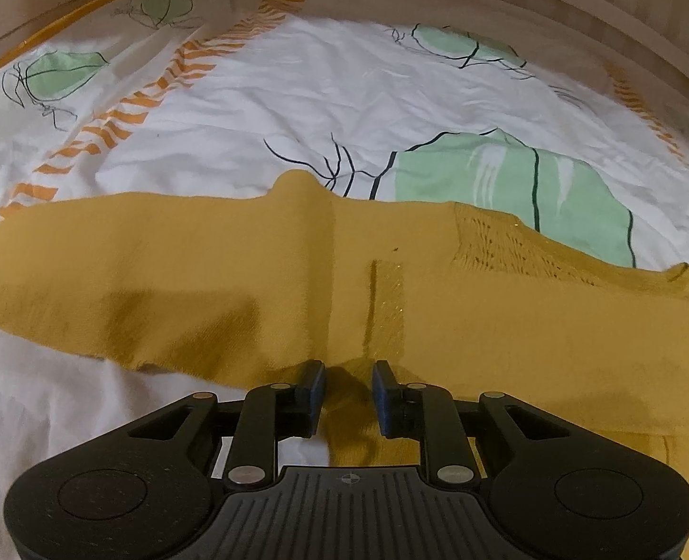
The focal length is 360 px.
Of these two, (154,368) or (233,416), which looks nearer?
(233,416)

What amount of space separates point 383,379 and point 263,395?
4.2cm

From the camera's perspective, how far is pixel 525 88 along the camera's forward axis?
41.0cm

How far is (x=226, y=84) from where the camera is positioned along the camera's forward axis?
345 mm

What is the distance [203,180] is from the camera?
23.7cm

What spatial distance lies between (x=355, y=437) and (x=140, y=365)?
0.337 ft

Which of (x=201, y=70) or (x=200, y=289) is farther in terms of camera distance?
(x=201, y=70)

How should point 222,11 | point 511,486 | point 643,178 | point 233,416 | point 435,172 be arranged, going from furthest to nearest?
point 222,11, point 643,178, point 435,172, point 233,416, point 511,486

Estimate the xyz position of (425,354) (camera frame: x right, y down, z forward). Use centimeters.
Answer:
(3.8, 3.5, 16.1)

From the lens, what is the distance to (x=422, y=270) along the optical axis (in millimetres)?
197

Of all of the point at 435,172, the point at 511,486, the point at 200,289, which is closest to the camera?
the point at 511,486

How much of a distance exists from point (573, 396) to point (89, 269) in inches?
10.99

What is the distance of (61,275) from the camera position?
0.167 m

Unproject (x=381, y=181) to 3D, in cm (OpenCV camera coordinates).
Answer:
(2.7, -7.4, 25.6)

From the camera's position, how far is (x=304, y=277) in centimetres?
17.0

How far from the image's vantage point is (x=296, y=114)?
0.311 m

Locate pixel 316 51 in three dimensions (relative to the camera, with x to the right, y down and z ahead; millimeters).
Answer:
(-40, -323, 424)

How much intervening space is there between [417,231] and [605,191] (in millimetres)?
203

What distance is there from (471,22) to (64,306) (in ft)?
2.904

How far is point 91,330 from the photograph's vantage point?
149 mm

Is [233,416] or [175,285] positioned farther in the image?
[175,285]

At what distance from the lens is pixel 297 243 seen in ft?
0.596

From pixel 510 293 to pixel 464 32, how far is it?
2.242 feet
